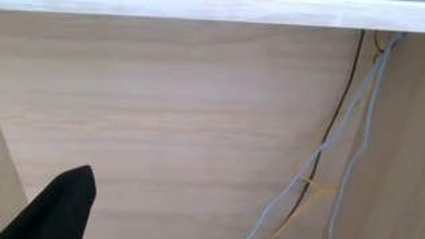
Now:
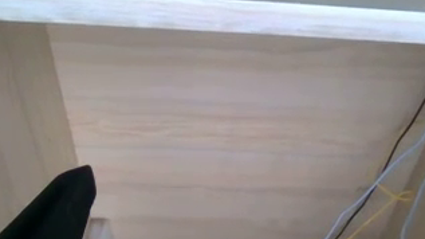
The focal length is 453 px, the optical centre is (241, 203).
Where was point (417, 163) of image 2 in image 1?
[347, 156]
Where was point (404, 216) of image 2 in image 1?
[338, 210]
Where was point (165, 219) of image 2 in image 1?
[105, 212]
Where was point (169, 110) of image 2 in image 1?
[93, 103]
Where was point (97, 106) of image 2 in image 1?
[21, 100]
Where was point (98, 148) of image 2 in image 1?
[27, 142]
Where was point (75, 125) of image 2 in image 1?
[3, 118]
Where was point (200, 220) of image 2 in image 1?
[140, 214]
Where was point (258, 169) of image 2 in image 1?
[190, 163]
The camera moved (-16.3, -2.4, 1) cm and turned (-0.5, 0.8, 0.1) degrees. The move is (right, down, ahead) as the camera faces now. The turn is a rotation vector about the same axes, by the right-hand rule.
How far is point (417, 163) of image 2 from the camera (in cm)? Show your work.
Match in image 1: (347, 156)
Lens distortion: small
Corrected for the turn = (347, 156) rotated by (0.5, -0.8, -0.1) degrees = (340, 152)
Disparity in x = 340 − 417 = -77 px
Pixels from centre = 340 − 241 = 99 px
Depth = (focal length × move right − pixels from centre × move ahead) ÷ disparity = (453 × (-16.3) − 99 × 1) ÷ (-77) = (-7383.9 − 99) ÷ (-77) = -7482.9 ÷ (-77) = 97.2 cm
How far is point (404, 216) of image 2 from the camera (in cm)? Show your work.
Match in image 1: (338, 210)
Lens distortion: small
Corrected for the turn = (338, 210) rotated by (0.5, -0.8, -0.1) degrees = (331, 206)
Disparity in x = 331 − 404 = -73 px
Pixels from centre = 331 − 241 = 90 px
Depth = (focal length × move right − pixels from centre × move ahead) ÷ disparity = (453 × (-16.3) − 90 × 1) ÷ (-73) = (-7383.9 − 90) ÷ (-73) = -7473.9 ÷ (-73) = 102.4 cm
